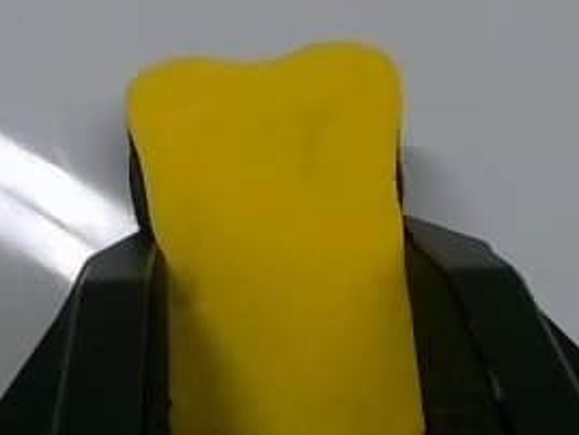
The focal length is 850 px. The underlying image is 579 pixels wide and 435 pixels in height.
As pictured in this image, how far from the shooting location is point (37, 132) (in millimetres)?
128

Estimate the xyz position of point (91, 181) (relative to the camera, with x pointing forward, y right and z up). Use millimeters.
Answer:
(126, -30, 5)

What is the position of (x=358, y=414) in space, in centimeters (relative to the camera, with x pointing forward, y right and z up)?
(9.0, 0.7, -2.0)

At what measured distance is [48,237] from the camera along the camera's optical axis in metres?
0.123

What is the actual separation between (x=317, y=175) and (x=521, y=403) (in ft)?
0.127

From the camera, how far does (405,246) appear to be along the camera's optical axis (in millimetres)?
98

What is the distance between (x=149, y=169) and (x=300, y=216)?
0.73 inches

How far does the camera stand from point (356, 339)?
0.304ft

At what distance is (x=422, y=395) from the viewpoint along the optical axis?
9.1 cm

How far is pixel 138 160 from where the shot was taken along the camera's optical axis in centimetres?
10.3

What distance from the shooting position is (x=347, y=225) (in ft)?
0.320

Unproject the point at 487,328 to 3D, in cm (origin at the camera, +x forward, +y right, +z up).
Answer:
(7.8, 1.7, -1.0)

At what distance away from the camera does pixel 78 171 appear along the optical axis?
0.415ft

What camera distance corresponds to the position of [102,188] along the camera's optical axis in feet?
0.413
